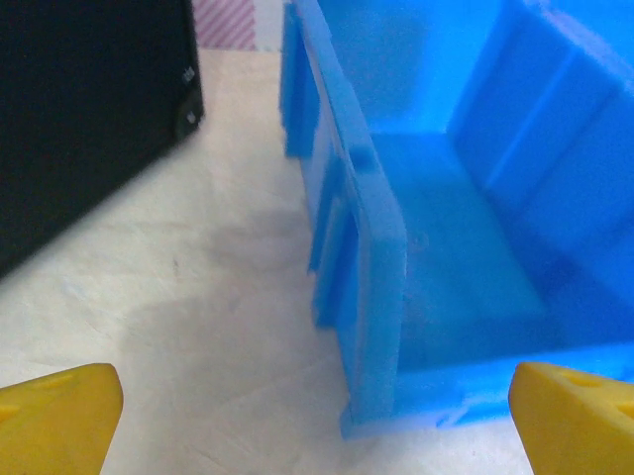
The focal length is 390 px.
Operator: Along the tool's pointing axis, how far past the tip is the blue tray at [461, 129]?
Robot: 24.3 centimeters
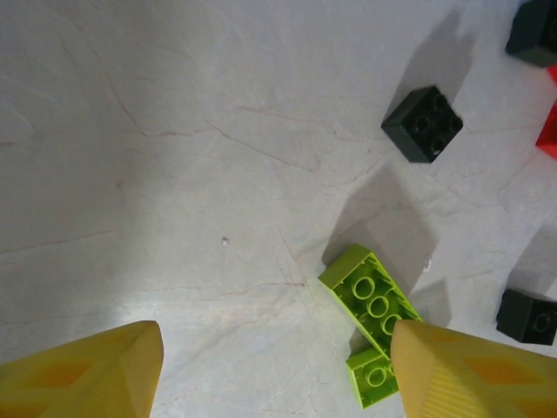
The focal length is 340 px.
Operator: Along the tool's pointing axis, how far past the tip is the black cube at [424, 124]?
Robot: 12.1 centimeters
